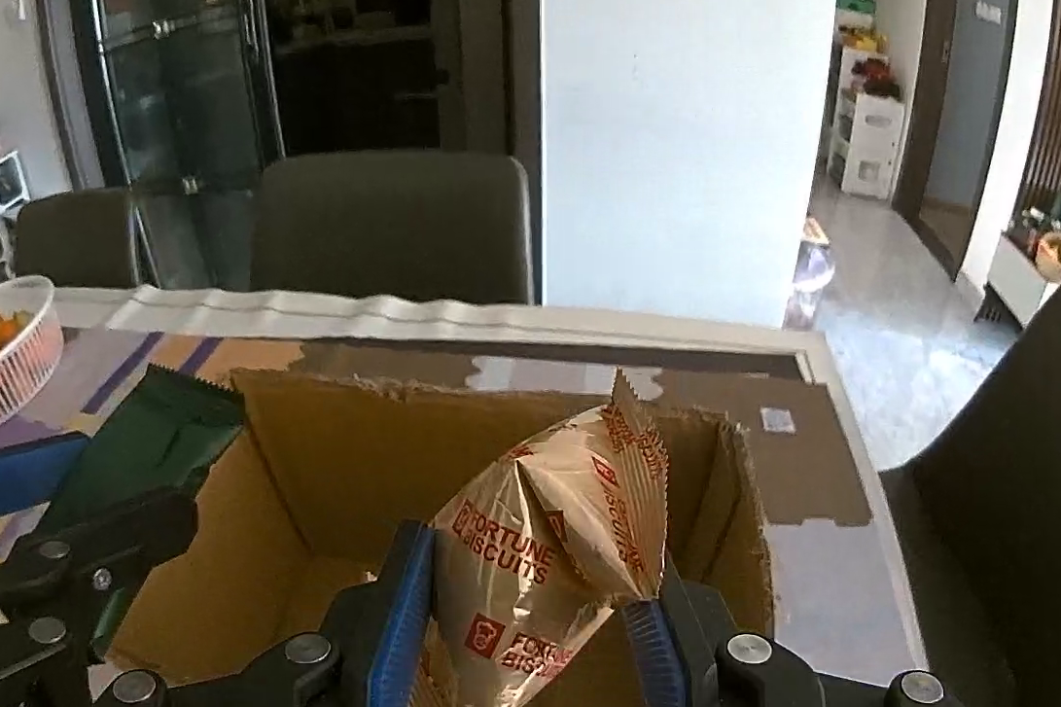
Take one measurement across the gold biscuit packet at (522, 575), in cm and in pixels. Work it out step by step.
Real span ≈ 3.6 cm
Opposite edges: (449, 501), (587, 640)
Apparent span = √((587 - 449)² + (640 - 501)²) = 196 px
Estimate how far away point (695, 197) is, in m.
1.246
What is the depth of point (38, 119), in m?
1.359
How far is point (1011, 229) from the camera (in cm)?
166.0
